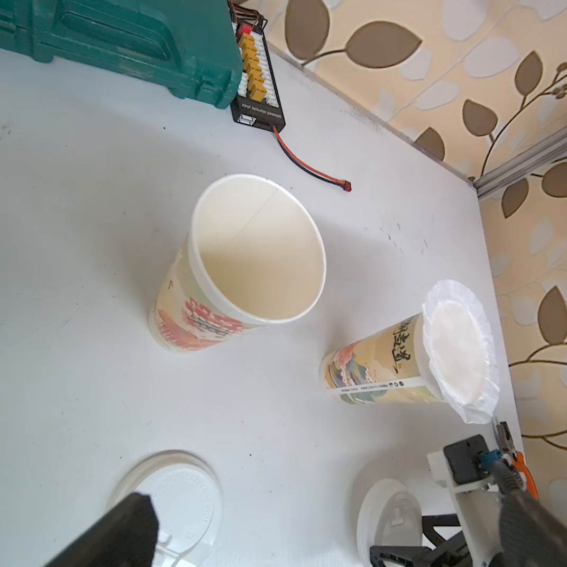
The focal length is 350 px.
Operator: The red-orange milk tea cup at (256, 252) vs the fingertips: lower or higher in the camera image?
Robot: higher
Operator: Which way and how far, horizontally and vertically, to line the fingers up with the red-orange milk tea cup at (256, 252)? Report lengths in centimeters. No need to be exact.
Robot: left: 5 cm, up: 0 cm
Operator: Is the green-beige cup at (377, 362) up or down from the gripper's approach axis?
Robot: down
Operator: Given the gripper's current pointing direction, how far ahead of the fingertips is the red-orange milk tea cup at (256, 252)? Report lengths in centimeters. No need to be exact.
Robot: 20 cm
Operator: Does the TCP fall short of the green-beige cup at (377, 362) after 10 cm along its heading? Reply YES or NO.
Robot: YES
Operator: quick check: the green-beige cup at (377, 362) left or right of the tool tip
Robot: right
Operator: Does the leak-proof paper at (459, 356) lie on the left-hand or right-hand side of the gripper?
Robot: right
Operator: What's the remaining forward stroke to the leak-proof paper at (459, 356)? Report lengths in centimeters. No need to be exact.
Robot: 19 cm
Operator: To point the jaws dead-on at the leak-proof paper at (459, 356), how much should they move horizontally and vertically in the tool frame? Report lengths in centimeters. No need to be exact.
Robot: right: 11 cm, down: 8 cm
